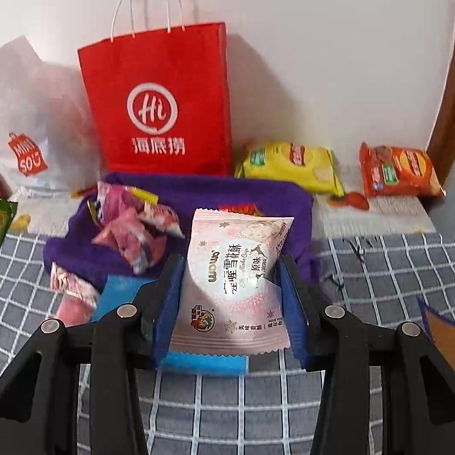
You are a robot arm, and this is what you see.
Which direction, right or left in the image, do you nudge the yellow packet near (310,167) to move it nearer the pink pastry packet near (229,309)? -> left
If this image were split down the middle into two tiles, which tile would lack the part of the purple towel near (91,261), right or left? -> right
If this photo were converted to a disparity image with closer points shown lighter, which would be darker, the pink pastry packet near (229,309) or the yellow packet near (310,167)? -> the yellow packet
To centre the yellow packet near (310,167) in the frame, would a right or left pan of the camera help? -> right
